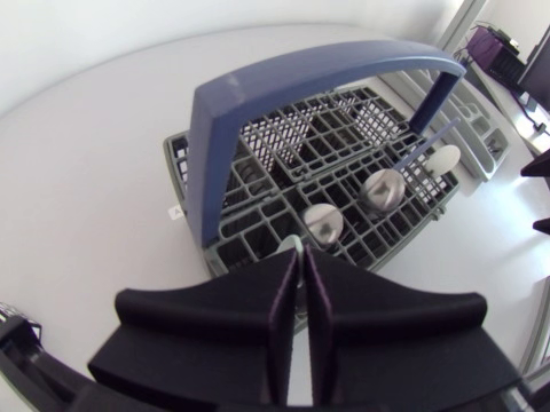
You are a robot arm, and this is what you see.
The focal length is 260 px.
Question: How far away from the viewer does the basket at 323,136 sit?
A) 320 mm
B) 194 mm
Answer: B

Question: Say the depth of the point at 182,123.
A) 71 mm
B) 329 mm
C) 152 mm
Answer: B

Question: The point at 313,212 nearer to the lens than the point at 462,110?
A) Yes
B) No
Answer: A

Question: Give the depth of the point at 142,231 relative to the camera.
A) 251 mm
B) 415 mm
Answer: A

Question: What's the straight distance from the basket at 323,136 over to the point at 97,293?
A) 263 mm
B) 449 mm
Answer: A

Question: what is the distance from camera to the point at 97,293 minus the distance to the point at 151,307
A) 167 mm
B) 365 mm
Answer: A

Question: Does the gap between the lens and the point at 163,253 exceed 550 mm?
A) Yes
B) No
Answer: B

